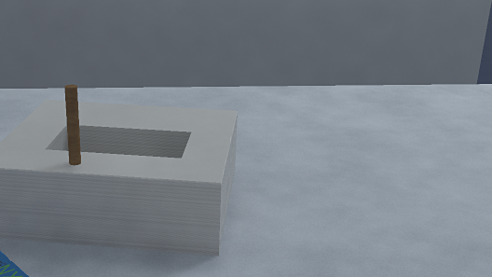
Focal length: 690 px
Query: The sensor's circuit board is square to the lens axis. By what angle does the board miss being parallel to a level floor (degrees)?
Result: 69
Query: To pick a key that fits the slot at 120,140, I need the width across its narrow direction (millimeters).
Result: 38
